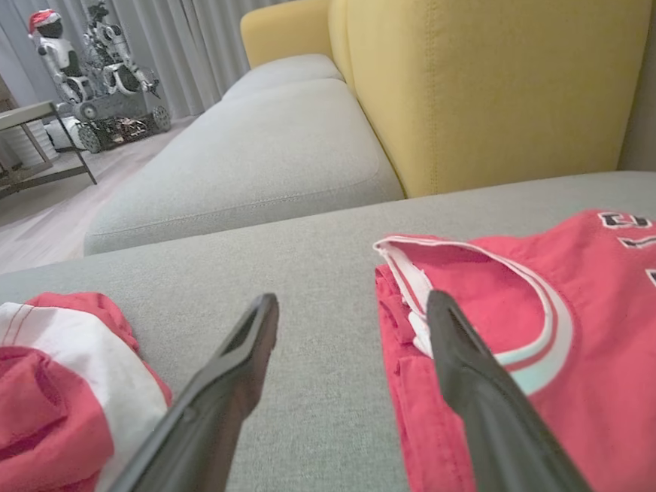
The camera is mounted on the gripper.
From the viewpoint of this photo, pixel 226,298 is 30.3 cm away.
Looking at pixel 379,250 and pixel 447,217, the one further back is pixel 447,217.
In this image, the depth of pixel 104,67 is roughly 308.3 cm.
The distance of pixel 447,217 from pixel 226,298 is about 22.0 cm.
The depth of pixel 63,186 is 235.5 cm.
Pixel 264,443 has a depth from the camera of 18.9 cm.
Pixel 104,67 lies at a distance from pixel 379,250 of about 363.8 cm.
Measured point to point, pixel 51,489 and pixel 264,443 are 9.4 cm apart.
